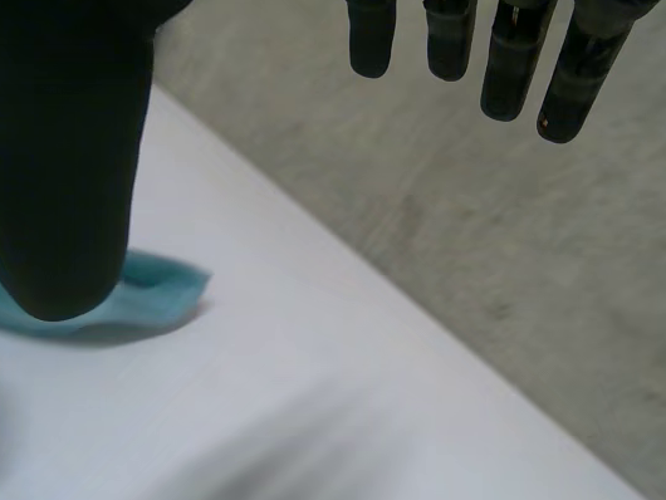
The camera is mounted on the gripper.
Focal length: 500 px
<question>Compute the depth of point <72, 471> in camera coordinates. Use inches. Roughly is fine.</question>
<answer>Depth: 13 in.</answer>
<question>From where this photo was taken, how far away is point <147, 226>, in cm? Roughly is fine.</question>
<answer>Around 56 cm.</answer>
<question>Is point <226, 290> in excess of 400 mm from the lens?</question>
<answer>yes</answer>
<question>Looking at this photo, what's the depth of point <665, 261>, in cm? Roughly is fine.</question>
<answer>Point <665, 261> sits about 55 cm away.</answer>
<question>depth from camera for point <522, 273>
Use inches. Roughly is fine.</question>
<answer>25 in.</answer>
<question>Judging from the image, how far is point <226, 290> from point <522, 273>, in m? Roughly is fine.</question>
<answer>Around 0.38 m.</answer>
